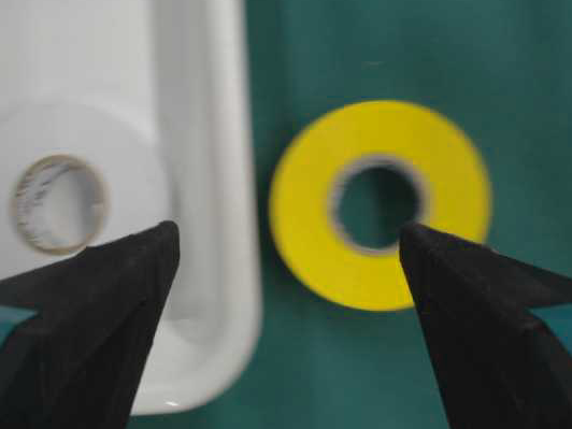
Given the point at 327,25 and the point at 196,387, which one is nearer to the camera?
the point at 196,387

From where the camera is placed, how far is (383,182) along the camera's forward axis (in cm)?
25.6

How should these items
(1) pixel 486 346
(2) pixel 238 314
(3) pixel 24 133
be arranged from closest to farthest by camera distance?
1. (1) pixel 486 346
2. (2) pixel 238 314
3. (3) pixel 24 133

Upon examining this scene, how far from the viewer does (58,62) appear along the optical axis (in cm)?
26.9

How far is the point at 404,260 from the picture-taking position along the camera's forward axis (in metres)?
0.157

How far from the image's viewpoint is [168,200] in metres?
0.264

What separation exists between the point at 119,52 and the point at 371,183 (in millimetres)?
111

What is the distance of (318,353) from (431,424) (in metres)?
0.047

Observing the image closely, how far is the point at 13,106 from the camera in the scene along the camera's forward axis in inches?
10.61

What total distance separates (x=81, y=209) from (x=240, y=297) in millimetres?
88

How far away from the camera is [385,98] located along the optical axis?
25.8 centimetres

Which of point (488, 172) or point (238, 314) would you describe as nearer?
point (238, 314)

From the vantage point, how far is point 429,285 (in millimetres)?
138

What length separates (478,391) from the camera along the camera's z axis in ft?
0.408

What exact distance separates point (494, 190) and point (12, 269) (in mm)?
178

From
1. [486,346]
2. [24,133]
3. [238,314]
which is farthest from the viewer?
[24,133]

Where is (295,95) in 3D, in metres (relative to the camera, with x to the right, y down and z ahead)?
(0.003, -0.045, 0.261)

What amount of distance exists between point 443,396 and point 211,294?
129mm

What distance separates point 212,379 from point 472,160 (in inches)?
4.48

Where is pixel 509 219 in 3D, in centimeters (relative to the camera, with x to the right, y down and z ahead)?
(8.1, 0.2, 25.1)

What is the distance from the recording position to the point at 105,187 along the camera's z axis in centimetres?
26.5

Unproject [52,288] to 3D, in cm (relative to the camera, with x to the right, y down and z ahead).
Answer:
(-4.0, 1.3, 11.6)

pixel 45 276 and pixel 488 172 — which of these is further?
pixel 488 172
